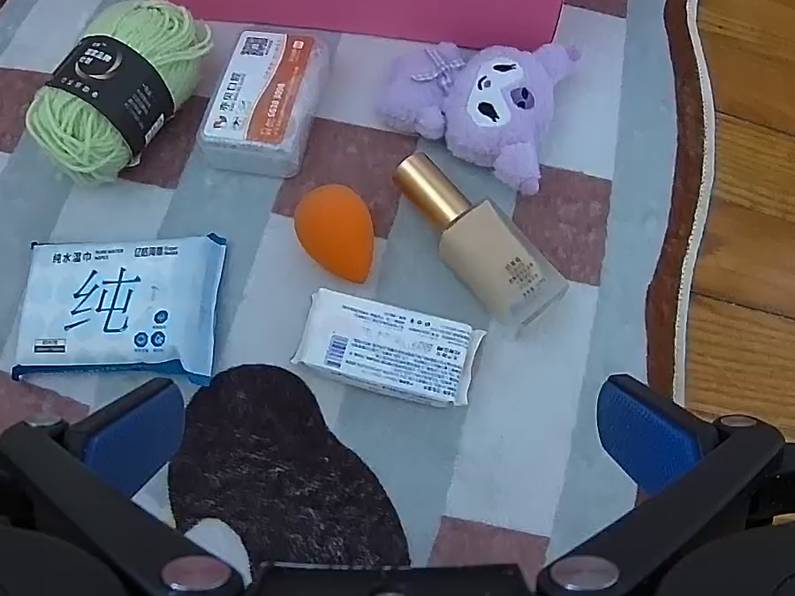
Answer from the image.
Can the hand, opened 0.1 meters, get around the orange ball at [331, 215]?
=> yes
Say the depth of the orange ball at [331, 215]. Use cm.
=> 32.5 centimeters
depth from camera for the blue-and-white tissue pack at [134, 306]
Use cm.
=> 31.8 centimeters
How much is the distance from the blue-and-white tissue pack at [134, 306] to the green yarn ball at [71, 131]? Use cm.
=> 10.0 centimeters
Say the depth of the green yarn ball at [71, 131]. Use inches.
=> 12.5 inches
